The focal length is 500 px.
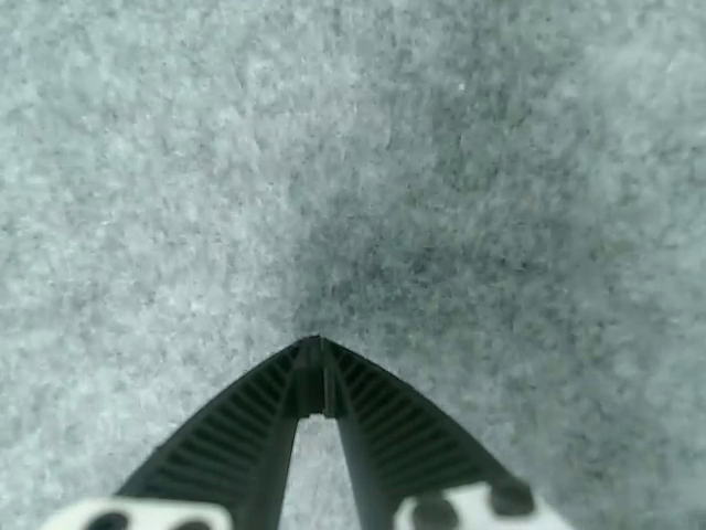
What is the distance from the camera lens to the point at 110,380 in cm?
13.9

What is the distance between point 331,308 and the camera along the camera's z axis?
0.137 m

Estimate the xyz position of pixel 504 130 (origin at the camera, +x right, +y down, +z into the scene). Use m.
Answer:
(0.040, -0.035, 0.130)

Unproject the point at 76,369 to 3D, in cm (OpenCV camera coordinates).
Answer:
(-7.6, 2.8, 13.8)

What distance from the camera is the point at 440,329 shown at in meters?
0.138

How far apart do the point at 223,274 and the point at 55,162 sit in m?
0.052

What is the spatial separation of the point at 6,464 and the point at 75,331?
1.78 inches

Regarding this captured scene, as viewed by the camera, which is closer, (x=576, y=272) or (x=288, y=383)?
(x=288, y=383)

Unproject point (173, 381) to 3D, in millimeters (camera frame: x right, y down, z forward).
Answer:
(-49, 32, 139)

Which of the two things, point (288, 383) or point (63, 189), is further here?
point (63, 189)

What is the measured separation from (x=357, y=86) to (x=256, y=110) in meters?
0.027

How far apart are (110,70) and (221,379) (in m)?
0.086

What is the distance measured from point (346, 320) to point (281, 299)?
19mm

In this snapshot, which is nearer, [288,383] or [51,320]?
[288,383]

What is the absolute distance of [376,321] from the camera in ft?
0.451

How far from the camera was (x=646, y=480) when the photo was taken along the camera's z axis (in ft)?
0.471

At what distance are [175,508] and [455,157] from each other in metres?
0.101

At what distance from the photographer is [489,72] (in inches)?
5.04

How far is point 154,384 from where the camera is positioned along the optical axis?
139 millimetres

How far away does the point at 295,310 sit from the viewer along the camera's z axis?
137 millimetres

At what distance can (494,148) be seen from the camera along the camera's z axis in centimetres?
13.1
